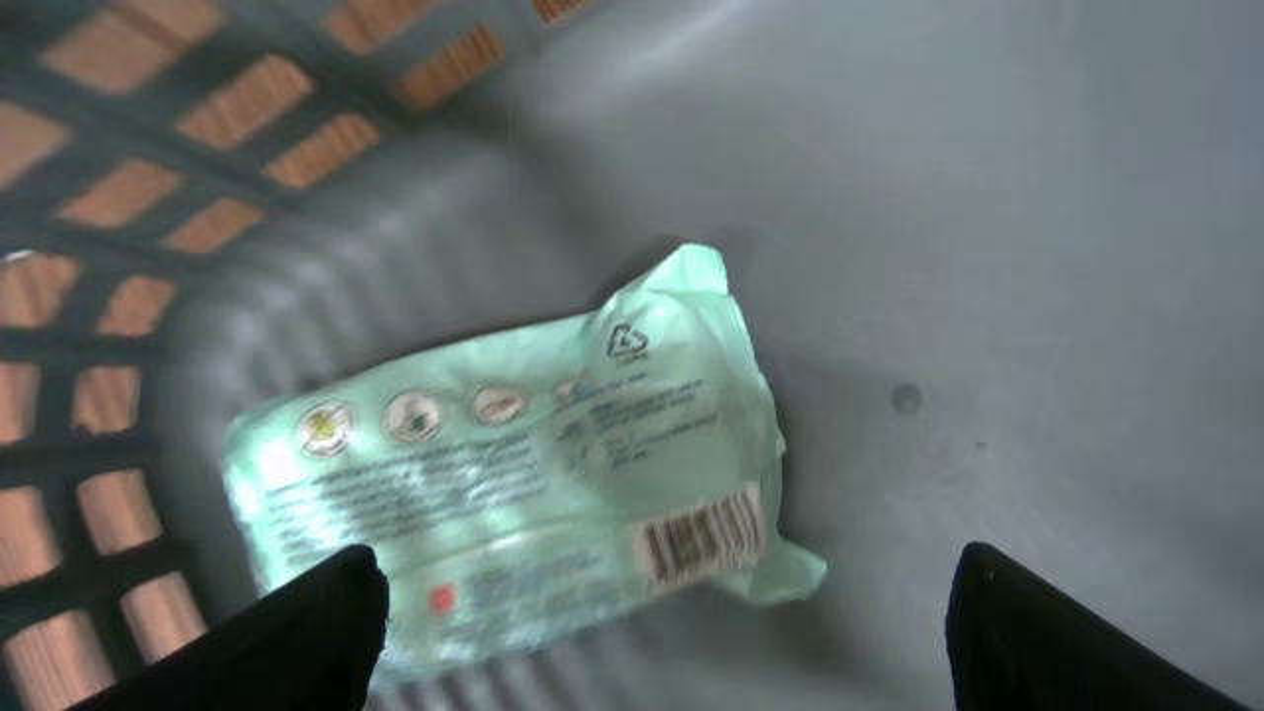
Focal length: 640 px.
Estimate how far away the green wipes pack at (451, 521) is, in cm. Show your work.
True size ≈ 12.4 cm
Opposite edges: (262, 586), (772, 412)
Size in the image = sqrt((772 - 262)^2 + (586 - 412)^2) = 539 px
Distance from the camera = focal length * true size / size in the image = 640 * 12.4 / 539 = 14.7 cm
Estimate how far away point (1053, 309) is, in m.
0.150
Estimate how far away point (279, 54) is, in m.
0.126
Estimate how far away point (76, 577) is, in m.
0.144
